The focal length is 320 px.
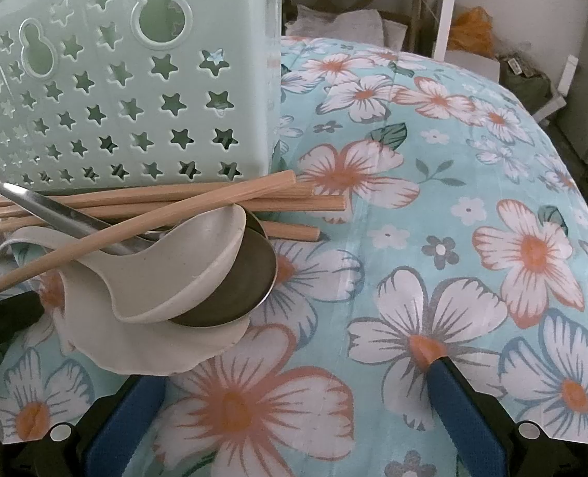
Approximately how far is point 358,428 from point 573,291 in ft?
0.393

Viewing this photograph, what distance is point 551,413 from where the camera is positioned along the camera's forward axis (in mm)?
77

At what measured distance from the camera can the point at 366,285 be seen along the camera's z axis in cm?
11.8

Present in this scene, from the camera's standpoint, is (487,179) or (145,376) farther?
(487,179)

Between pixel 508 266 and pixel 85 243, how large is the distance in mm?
167

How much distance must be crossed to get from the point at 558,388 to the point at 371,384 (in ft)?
0.258

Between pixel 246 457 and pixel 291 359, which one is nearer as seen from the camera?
pixel 246 457

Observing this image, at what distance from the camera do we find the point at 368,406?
89mm

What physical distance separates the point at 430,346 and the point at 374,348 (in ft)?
0.068

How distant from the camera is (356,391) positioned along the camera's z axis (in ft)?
0.302

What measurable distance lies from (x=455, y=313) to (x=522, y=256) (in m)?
0.051

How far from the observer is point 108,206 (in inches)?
4.94

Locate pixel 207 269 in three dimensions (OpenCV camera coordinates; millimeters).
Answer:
(-24, 8, 87)

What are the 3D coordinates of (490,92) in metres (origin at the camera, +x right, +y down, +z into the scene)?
(0.188, -0.149, 0.248)

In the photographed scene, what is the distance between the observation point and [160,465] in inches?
2.88

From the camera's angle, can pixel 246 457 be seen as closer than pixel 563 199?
Yes

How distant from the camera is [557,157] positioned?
7.87 inches

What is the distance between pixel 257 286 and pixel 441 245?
0.082m

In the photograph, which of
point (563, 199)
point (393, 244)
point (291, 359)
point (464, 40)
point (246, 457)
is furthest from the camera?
point (464, 40)

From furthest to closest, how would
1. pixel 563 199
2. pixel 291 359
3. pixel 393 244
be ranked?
pixel 563 199
pixel 393 244
pixel 291 359

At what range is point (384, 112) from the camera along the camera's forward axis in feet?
0.654

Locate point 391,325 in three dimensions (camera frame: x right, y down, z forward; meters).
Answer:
(0.035, 0.030, 0.107)

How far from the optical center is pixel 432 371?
9.1cm
